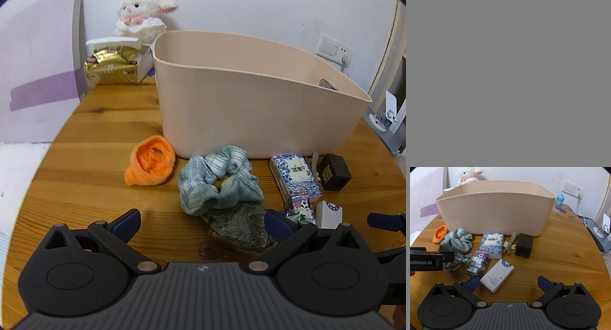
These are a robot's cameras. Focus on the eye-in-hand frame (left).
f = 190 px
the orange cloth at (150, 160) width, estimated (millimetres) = 48
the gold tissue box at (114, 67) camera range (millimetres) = 326
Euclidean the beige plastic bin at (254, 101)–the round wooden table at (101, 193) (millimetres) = 181
